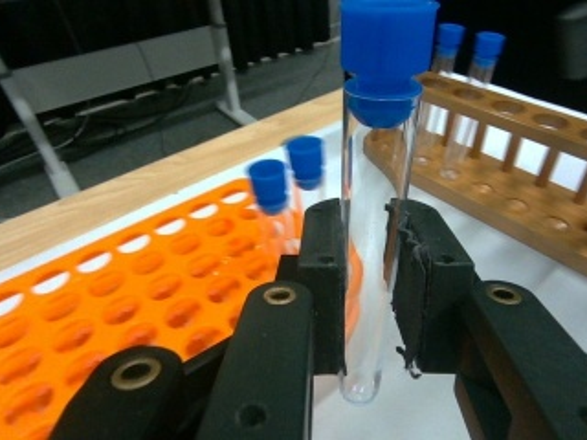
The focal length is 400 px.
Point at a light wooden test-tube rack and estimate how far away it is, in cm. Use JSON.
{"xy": [586, 231], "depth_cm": 27.7}
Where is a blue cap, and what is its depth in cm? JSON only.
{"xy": [305, 145], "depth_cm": 16.9}
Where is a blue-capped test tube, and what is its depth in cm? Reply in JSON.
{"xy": [488, 48], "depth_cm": 26.4}
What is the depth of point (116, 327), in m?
0.187
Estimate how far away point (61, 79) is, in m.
1.375
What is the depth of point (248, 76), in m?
2.215
